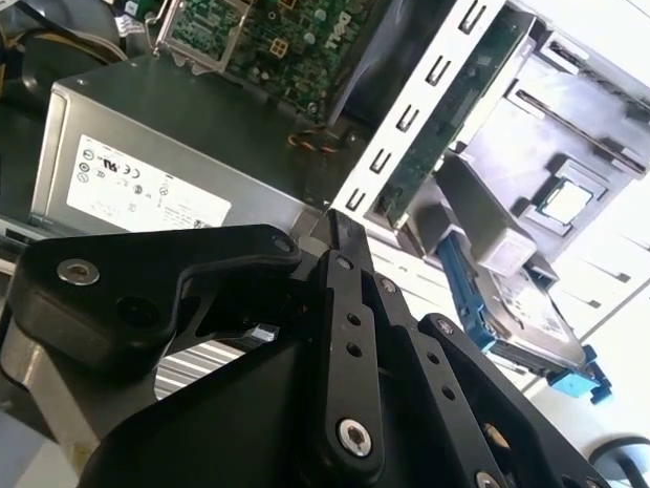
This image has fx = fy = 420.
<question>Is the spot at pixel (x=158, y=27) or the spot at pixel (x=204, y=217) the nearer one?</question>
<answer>spot at pixel (x=204, y=217)</answer>
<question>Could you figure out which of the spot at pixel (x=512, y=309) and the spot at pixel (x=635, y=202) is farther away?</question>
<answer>spot at pixel (x=635, y=202)</answer>
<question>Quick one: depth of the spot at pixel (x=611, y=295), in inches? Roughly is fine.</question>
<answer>17</answer>
